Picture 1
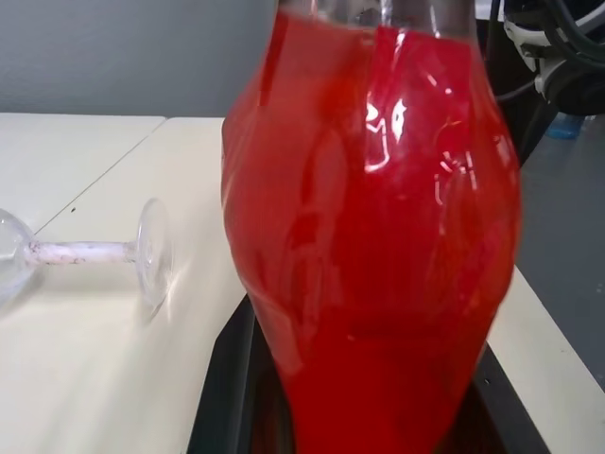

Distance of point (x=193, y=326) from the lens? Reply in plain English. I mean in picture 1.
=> I'd estimate 9.1 in.
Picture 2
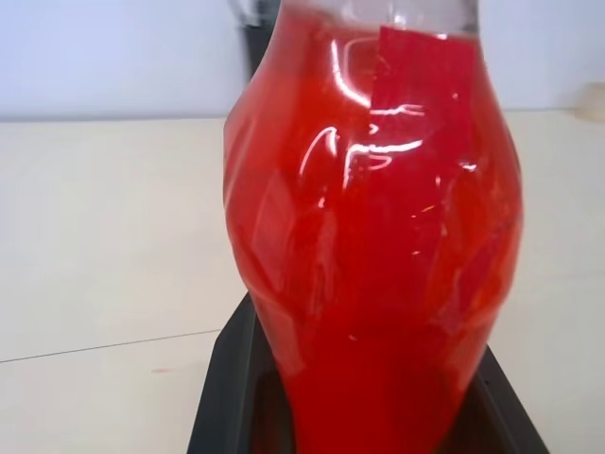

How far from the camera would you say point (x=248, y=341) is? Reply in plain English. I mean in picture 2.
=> 2.6 in or so.
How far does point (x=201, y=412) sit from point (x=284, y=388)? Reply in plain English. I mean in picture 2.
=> approx 0.6 in
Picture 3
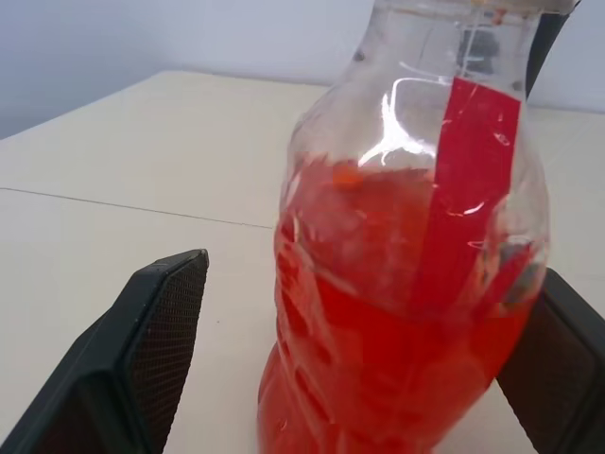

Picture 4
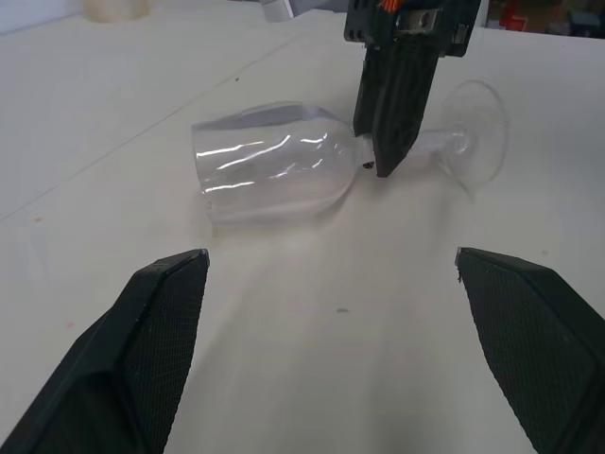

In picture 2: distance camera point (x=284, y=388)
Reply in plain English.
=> 2.5 in or so.
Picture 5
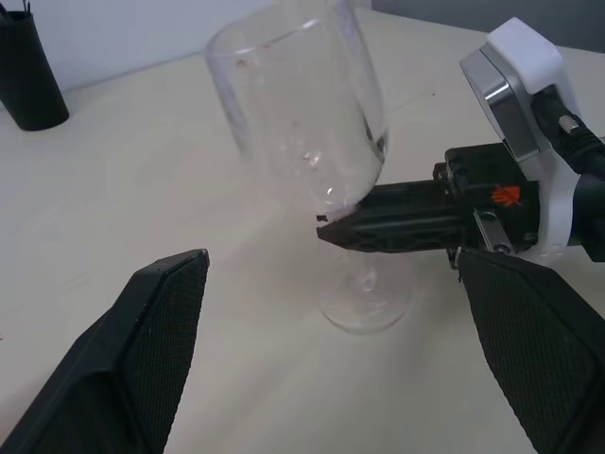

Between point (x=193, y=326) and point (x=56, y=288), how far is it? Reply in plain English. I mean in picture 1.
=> roughly 4.2 in
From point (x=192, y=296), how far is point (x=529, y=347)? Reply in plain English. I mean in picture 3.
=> Straight line: 2.9 in.
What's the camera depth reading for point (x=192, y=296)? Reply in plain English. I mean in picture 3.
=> Maybe 3.5 in.
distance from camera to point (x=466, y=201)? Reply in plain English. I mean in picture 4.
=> That's 9.9 in.
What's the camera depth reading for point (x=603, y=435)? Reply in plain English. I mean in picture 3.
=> Depth: 2.4 in.
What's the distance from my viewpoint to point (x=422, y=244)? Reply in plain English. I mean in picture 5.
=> The depth is 7.3 in.
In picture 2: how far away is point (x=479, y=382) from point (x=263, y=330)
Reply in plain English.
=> I'd say 1.6 in.
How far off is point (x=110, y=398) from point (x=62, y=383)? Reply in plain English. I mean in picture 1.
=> Best guess: 1.2 in.
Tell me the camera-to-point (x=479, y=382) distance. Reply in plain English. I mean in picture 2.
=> Around 2.6 in.
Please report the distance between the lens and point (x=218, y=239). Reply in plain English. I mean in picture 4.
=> Point (x=218, y=239) sits about 9.0 in away.
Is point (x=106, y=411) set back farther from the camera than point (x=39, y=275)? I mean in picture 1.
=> No
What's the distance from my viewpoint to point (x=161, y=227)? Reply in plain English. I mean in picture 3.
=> The depth is 10.4 in.
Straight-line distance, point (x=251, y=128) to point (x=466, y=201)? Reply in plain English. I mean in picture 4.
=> Best guess: 6.0 in.
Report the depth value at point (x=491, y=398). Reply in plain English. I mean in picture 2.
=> Roughly 2.5 in.
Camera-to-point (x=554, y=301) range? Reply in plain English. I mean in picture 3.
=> Approximately 2.8 in.
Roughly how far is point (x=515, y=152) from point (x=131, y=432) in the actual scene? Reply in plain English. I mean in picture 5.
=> About 6.0 in, straight-line.
